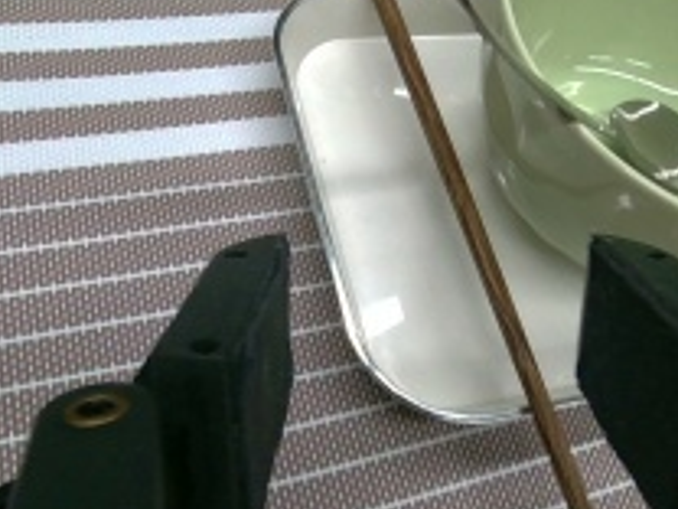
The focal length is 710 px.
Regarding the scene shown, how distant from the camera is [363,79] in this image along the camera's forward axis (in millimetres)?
238

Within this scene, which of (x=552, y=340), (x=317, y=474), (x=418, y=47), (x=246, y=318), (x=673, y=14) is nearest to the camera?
(x=246, y=318)

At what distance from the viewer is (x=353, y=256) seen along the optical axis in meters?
0.205

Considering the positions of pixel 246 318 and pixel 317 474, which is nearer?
pixel 246 318

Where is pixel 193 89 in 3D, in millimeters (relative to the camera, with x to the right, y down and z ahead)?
(-45, -51, 229)

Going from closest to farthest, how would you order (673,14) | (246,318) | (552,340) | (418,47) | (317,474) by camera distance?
(246,318)
(317,474)
(552,340)
(673,14)
(418,47)

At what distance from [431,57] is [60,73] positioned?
0.120 metres

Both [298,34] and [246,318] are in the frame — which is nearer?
[246,318]

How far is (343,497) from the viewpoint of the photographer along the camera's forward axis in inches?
6.74

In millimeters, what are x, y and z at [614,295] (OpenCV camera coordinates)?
(38, 6, 95)

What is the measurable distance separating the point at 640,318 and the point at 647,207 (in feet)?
0.240

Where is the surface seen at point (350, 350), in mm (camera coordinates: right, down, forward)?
(3, 26, 190)

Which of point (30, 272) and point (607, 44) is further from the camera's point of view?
point (607, 44)

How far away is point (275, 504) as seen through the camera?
168mm

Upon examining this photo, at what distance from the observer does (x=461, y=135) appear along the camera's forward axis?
23.3 cm

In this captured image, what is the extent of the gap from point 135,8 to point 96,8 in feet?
0.039

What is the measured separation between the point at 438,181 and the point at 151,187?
0.086 m

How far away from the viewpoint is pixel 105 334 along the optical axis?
181mm

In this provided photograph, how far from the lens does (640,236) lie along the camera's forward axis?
16.3 cm

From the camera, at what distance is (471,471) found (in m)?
0.180

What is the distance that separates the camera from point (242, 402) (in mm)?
81

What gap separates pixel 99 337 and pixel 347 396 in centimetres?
6.4

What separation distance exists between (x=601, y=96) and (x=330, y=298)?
117 mm
